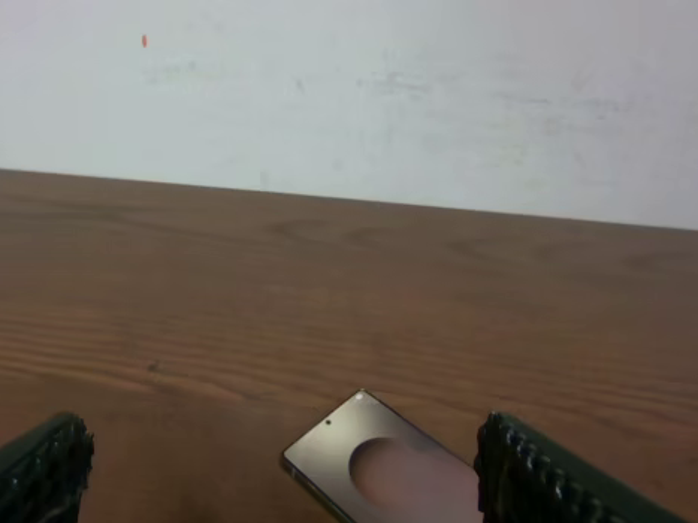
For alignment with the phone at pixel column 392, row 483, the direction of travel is right.
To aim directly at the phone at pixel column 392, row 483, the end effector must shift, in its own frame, down.
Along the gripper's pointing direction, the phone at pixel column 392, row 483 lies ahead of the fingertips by 116 mm.
